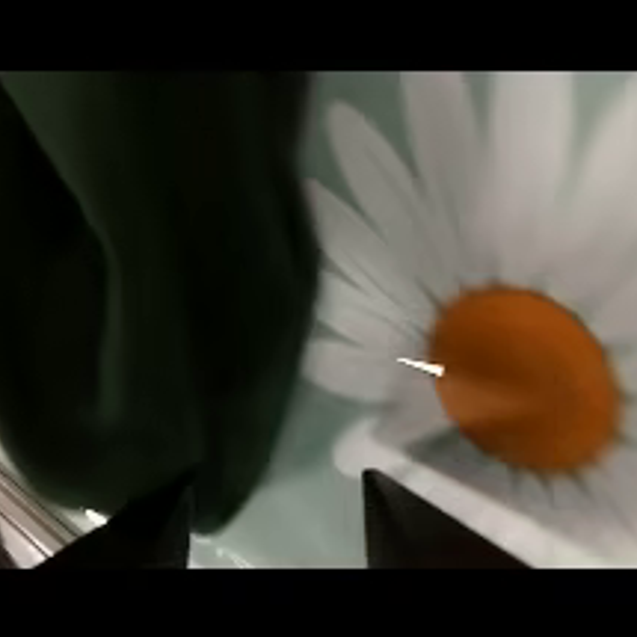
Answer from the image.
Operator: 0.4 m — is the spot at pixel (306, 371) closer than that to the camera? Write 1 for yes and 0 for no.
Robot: 1
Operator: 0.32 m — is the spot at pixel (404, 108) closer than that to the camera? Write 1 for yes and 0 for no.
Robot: 1
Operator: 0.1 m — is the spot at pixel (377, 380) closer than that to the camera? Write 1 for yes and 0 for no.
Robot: 0
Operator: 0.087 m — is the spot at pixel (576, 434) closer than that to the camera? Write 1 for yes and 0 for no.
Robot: 0
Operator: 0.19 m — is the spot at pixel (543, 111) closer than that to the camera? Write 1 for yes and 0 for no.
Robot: 1
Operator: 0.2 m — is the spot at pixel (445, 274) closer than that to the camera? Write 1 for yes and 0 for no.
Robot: 1
